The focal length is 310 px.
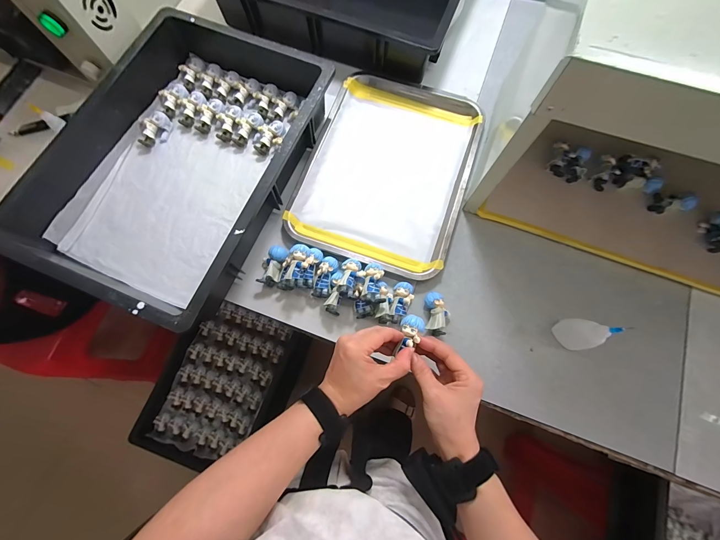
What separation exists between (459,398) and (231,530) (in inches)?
9.16

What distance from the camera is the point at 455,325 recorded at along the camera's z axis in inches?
18.20

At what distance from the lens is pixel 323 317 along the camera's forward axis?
0.466m

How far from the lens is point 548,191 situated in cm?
51.7

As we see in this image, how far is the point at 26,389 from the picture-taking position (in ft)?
3.868

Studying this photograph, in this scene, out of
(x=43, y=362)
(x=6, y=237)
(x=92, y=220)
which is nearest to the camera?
(x=6, y=237)

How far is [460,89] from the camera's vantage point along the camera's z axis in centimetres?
56.8

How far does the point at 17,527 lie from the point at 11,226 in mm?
1363

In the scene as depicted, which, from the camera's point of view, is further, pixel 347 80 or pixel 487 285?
pixel 347 80

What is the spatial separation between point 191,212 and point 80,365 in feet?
2.226

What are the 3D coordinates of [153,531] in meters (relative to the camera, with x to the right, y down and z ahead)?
(-0.160, 0.203, 0.238)

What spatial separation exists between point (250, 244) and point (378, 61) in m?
0.396

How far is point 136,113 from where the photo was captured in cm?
51.3

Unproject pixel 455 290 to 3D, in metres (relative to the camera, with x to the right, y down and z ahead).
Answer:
(0.148, 0.031, 0.476)

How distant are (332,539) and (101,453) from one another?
1483 millimetres

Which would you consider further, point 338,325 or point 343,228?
point 343,228

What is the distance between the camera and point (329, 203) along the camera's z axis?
0.521 meters

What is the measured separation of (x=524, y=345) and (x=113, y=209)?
0.682 m

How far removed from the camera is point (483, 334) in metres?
0.459

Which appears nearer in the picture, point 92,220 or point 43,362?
point 92,220

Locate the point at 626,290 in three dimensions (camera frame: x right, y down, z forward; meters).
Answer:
(0.411, 0.032, 0.473)

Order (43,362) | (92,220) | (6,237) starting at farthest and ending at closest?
(43,362) → (92,220) → (6,237)

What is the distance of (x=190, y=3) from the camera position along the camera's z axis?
630 mm
